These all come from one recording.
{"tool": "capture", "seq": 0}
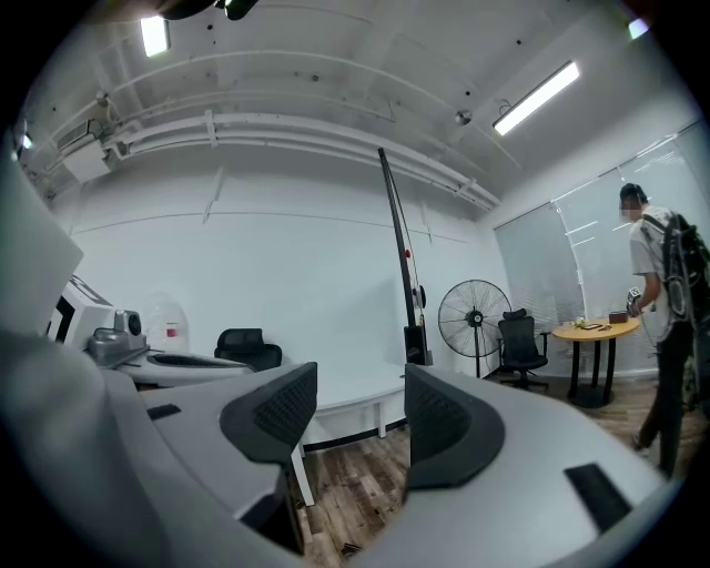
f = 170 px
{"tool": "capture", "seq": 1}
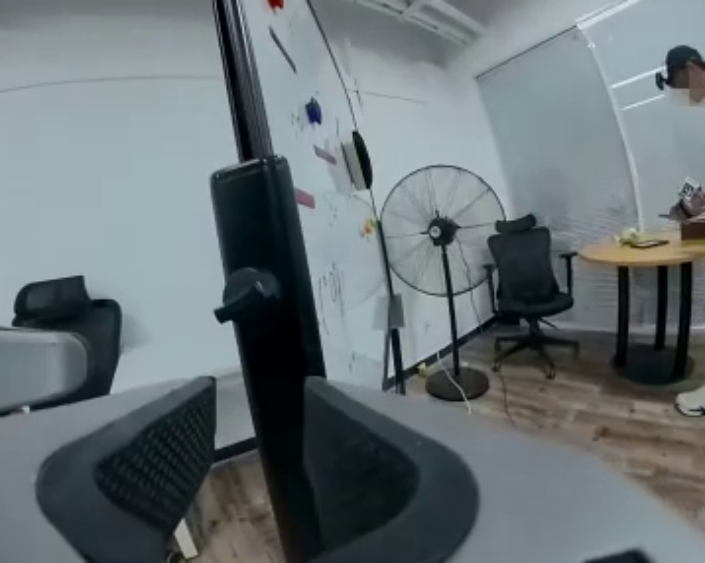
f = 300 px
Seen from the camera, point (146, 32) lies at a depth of 1.0 m.
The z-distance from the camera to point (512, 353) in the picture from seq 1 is 2.3 m.
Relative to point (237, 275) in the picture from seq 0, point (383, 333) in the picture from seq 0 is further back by 0.3 m.
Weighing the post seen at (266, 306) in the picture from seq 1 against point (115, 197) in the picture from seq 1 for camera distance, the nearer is the post seen at (266, 306) in the picture from seq 1.
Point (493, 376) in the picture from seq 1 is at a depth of 2.1 m.
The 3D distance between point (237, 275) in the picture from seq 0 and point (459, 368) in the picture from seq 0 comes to 2.6 m.
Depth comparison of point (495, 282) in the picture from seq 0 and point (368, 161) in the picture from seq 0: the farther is point (495, 282) in the picture from seq 0.
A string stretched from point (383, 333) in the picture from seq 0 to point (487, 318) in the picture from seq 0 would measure 1.2 m.
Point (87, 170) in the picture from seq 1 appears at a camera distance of 1.0 m.
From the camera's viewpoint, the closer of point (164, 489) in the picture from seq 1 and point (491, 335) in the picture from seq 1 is point (164, 489) in the picture from seq 1.
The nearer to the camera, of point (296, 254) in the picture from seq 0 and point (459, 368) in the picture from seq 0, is point (296, 254) in the picture from seq 0.
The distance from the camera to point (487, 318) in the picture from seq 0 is 1.6 m.
